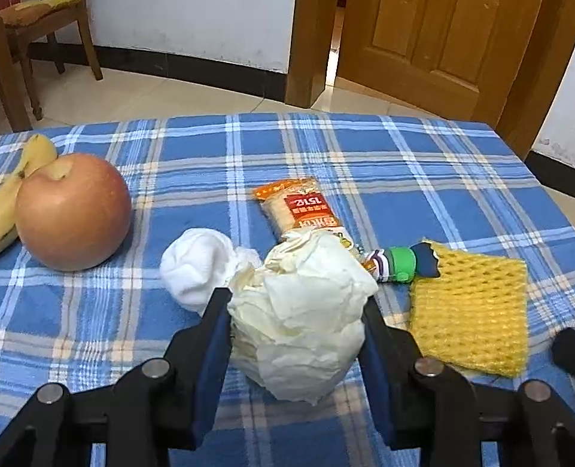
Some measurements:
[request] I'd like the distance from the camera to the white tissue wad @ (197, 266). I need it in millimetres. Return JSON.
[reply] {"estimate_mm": 150}
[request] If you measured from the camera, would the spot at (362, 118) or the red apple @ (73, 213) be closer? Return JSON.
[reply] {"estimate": "red apple @ (73, 213)"}
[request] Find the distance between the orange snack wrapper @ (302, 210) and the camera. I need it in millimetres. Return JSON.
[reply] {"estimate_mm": 225}
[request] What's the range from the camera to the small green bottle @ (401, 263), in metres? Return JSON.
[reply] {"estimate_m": 0.207}
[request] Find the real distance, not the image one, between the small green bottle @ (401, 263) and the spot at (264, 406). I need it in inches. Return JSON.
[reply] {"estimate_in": 4.3}
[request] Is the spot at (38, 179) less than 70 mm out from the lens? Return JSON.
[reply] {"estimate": false}
